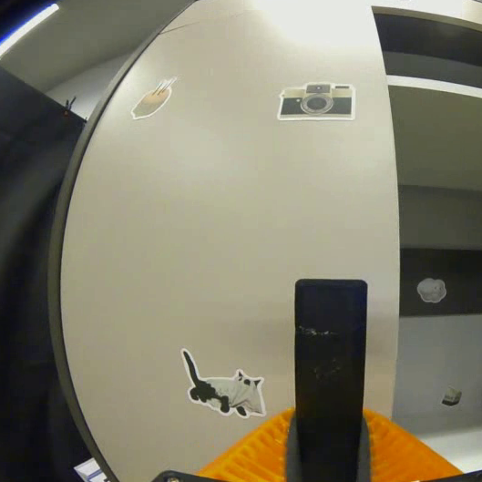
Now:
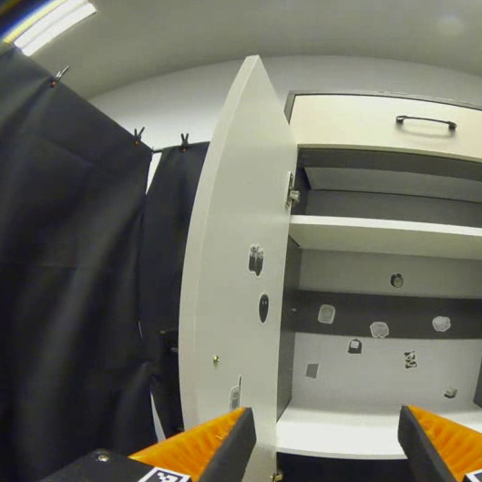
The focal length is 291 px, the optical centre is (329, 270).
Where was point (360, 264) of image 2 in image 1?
hidden
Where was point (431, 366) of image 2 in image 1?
[420, 357]
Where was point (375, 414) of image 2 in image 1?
hidden
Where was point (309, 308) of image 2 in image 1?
hidden
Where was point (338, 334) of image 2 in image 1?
hidden
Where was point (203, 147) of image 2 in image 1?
hidden
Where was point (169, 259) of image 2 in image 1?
hidden
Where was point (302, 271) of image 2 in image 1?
hidden
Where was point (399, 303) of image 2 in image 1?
hidden
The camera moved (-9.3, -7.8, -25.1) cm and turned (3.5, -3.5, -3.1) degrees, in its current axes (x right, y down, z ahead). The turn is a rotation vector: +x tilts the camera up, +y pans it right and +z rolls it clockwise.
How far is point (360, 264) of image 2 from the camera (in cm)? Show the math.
In image 1: hidden, so can't triangulate
Depth ~ 70.5 cm
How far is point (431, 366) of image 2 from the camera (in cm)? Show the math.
In image 1: (420, 357)
Lens distortion: too large to triangulate
Depth ~ 67.7 cm
